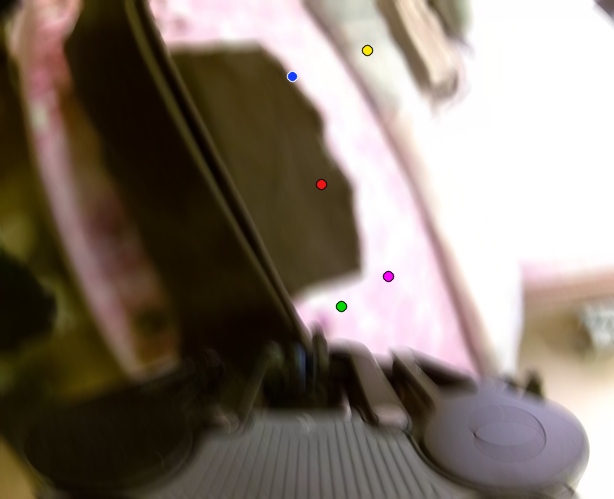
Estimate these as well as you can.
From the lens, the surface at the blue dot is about 48.4 centimetres away.
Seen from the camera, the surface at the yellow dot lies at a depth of 60.1 centimetres.
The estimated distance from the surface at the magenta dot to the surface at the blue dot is 45.0 centimetres.
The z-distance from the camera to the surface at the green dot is 47.5 centimetres.
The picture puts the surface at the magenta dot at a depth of 56.6 centimetres.
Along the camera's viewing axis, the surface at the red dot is 47.0 centimetres out.
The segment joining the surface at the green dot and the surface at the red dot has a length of 20.7 centimetres.
